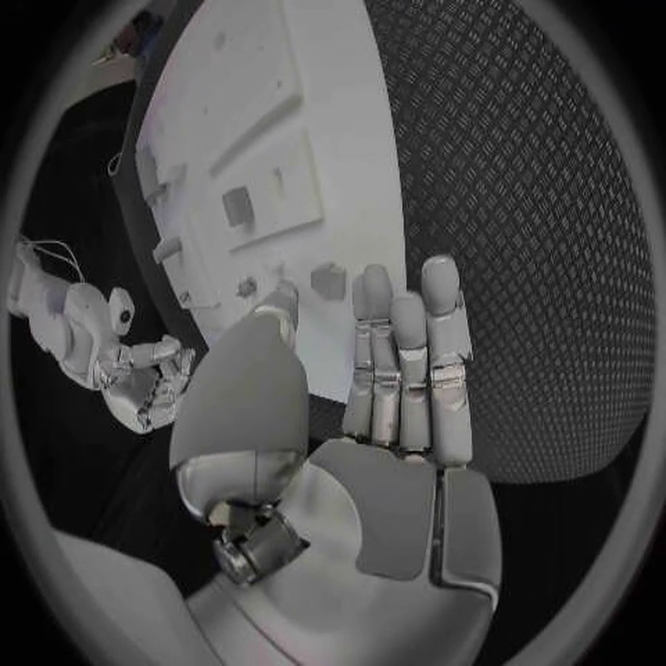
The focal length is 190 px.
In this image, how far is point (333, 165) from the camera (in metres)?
0.102

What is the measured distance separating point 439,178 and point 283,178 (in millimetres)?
98

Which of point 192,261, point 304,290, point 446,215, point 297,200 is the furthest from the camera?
point 192,261

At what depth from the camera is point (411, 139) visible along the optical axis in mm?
82

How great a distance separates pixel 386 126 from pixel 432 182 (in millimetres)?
36

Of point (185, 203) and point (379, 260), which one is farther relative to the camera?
point (185, 203)

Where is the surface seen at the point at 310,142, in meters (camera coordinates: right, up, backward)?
(-0.017, 0.097, -0.099)

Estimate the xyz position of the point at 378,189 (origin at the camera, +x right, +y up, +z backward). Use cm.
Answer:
(2.5, 6.9, -10.1)

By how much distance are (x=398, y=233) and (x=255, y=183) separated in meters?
0.107

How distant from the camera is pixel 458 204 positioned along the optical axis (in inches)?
3.47

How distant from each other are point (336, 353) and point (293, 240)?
9.4cm

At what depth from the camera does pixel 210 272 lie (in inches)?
8.21

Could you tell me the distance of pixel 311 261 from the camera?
0.146 meters

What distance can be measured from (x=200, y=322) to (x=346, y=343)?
0.294 metres

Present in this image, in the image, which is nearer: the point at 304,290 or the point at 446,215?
the point at 446,215

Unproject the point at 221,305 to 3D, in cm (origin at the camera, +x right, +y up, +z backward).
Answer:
(-16.2, 3.0, -23.8)

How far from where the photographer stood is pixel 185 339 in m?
0.422

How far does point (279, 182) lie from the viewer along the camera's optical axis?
11.3 cm

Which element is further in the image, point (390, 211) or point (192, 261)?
point (192, 261)

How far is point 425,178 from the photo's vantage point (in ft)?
0.294

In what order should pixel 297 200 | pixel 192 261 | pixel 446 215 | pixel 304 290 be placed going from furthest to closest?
pixel 192 261, pixel 304 290, pixel 297 200, pixel 446 215

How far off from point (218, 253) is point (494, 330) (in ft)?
0.878

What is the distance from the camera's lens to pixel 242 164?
0.122 meters
